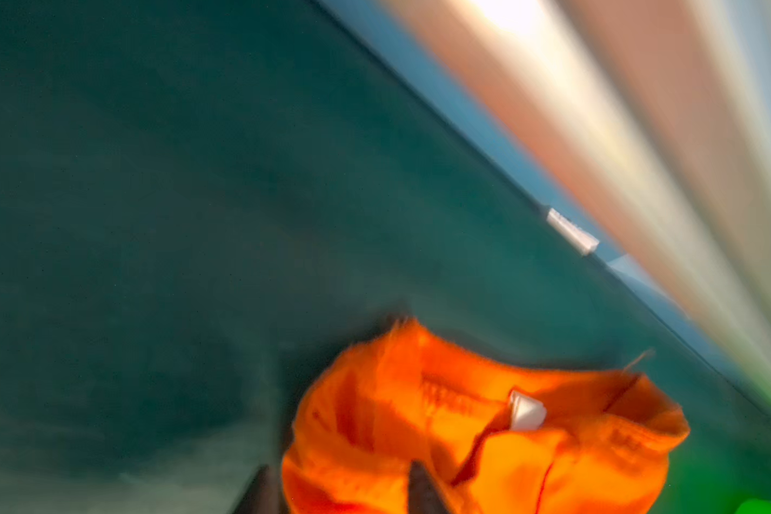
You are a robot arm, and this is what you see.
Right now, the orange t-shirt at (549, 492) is 13.3 centimeters from the gripper tips.
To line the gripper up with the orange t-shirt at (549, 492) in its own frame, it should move 9.7 centimeters to the right and 8.3 centimeters down.
